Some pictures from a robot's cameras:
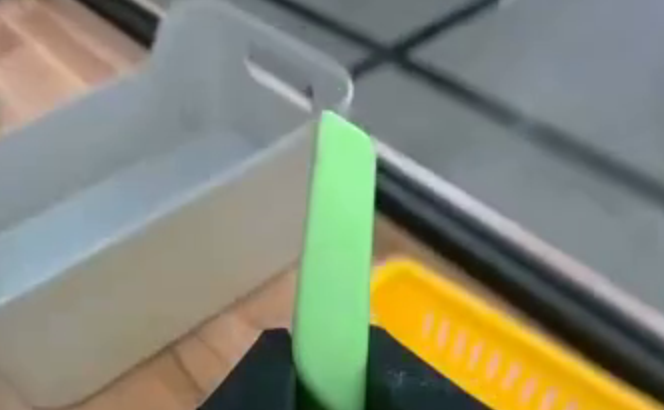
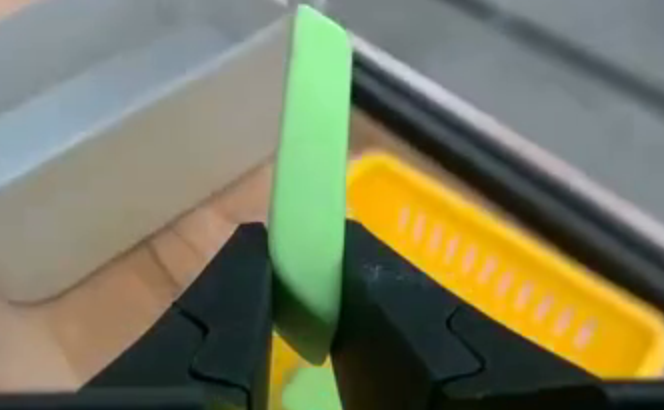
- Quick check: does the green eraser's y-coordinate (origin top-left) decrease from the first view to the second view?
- yes
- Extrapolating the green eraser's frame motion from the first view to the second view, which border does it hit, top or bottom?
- top
